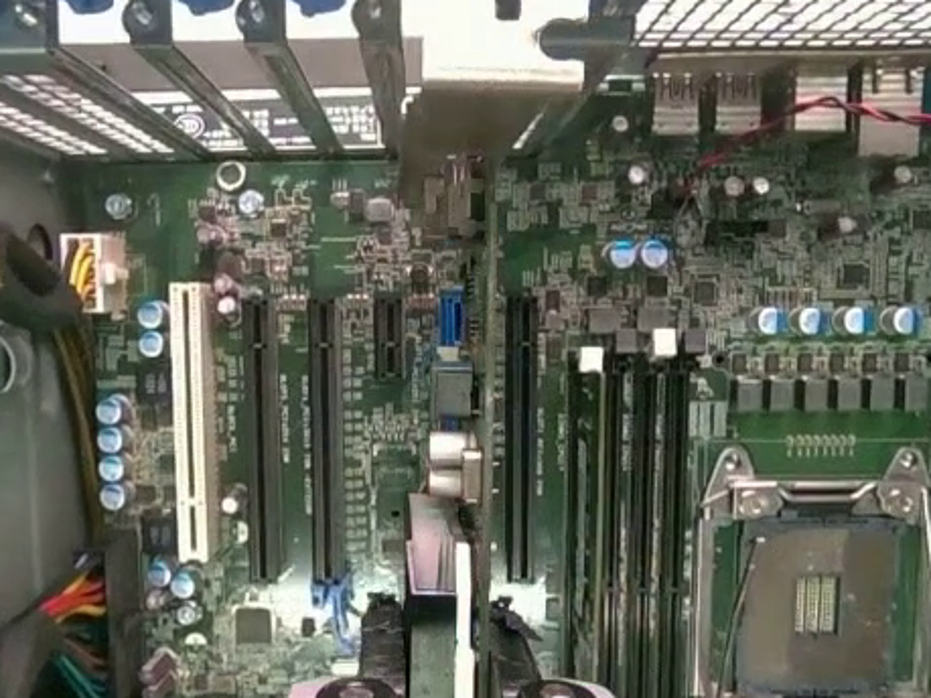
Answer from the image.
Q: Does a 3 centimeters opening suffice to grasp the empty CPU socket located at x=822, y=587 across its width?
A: No
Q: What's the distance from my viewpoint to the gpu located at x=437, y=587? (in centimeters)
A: Close to 13.3 centimeters.
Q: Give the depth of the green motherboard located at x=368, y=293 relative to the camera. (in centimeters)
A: Around 25.1 centimeters.
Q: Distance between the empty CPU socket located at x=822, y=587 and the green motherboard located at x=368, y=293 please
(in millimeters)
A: Around 173 millimeters.
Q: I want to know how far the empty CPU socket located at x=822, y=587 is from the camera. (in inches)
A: Depth: 10.0 inches.
